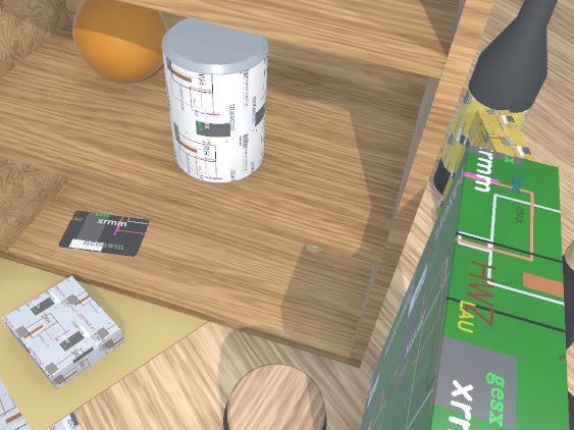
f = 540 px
When the jar at (x=273, y=427) and the card at (x=104, y=233) are compared by distance to the camera, the closer is the jar.
For the box at (x=64, y=331) versus the surface at (x=212, y=39), the deeper object is the box at (x=64, y=331).
The distance from the camera to the surface at (x=180, y=409) is 499 mm.
The direct distance between the box at (x=64, y=331) and the jar at (x=273, y=427) works out to 244 mm.
Looking through the camera, the surface at (x=143, y=389) is about 510 mm away.
The nearer to the camera, of the surface at (x=275, y=18) and the surface at (x=460, y=114), is the surface at (x=275, y=18).
